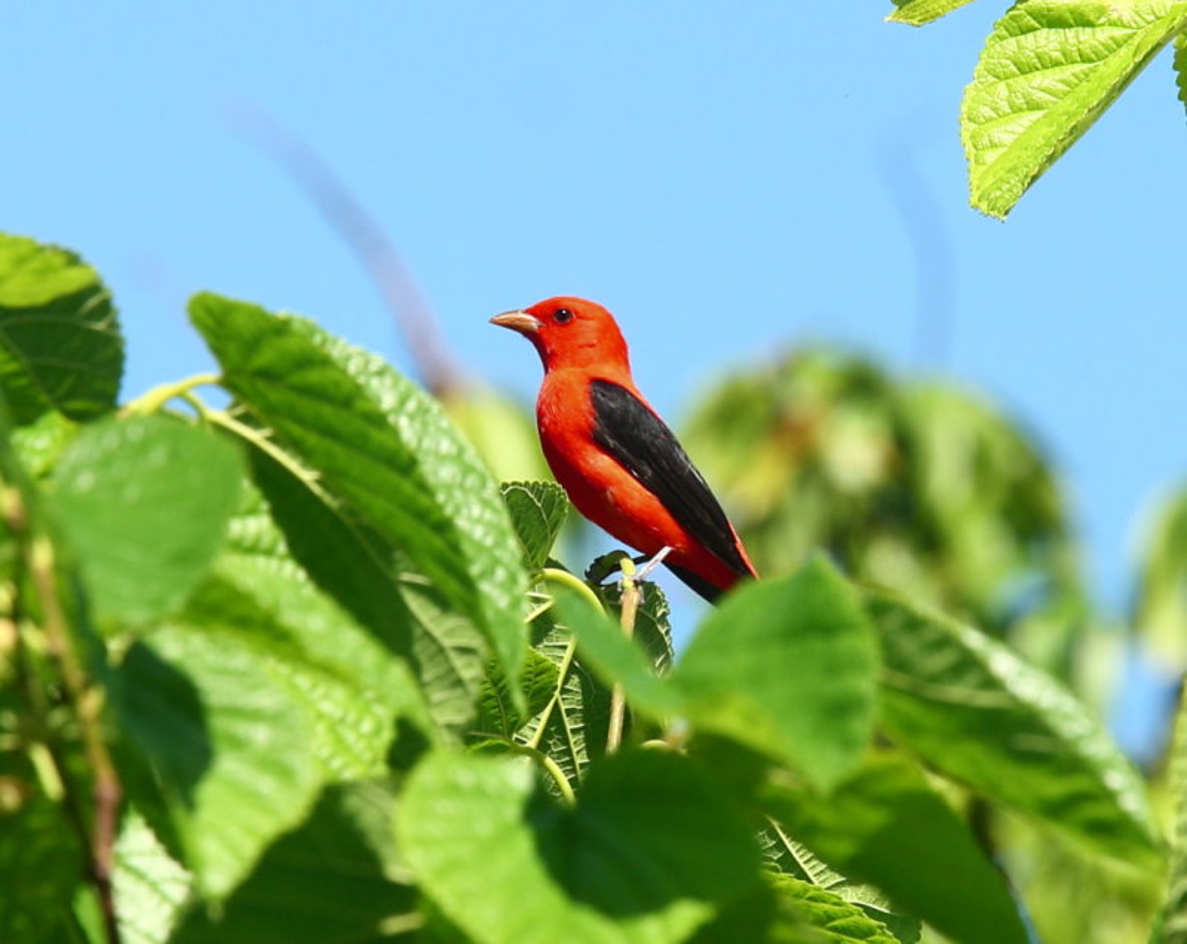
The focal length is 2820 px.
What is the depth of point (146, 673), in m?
1.02
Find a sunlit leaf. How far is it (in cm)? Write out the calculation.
Position in the image: (377, 457)
Opposite edges: (208, 294), (523, 647)
Size in the image = sqrt((523 - 208)^2 + (647 - 294)^2) = 473 px
True size ≈ 18.2 cm
Distance = focal length * true size / size in the image = 2820 * 18.2 / 473 = 108.5 cm
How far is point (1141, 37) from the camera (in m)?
1.28
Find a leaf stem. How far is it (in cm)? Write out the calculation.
Position in the image: (628, 633)
Opposite edges: (612, 753), (631, 560)
Size in the image = sqrt((631 - 612)^2 + (753 - 560)^2) = 194 px
True size ≈ 8.9 cm
Distance = focal length * true size / size in the image = 2820 * 8.9 / 194 = 129.4 cm
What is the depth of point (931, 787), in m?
1.04
